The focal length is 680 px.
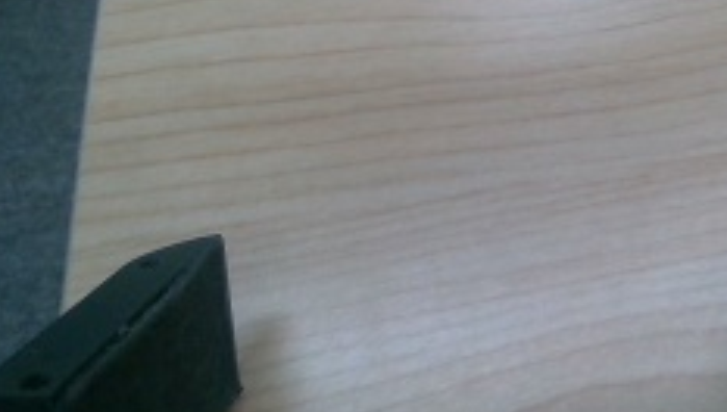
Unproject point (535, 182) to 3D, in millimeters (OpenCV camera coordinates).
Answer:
(29, -4, 112)

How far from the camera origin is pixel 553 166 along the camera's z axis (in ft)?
0.37

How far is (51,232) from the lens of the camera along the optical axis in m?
0.93

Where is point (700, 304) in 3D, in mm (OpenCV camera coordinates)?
(51, 15, 97)

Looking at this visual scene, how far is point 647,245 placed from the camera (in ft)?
0.34

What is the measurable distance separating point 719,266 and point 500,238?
1.37 inches

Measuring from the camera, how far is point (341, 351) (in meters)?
0.10

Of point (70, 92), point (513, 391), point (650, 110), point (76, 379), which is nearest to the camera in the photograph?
point (76, 379)

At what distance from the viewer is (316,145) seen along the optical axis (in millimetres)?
122

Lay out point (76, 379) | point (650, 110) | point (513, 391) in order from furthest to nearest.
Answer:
point (650, 110) → point (513, 391) → point (76, 379)

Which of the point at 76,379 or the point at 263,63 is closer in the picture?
the point at 76,379

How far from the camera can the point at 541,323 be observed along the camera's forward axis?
10.0 centimetres

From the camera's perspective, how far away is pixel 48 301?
878 millimetres

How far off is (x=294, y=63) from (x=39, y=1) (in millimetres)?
1166

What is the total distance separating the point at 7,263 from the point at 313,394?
3.015ft

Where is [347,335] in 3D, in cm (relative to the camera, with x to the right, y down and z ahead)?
(-0.2, 2.0, 10.3)

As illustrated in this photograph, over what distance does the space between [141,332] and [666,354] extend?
0.07m

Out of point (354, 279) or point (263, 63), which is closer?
point (354, 279)

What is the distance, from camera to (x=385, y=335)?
0.10 metres

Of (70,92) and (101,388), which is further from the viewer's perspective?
(70,92)

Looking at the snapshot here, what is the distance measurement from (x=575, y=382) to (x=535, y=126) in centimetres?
4.6

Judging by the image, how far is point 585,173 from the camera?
0.11m

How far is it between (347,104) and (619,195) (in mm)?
51
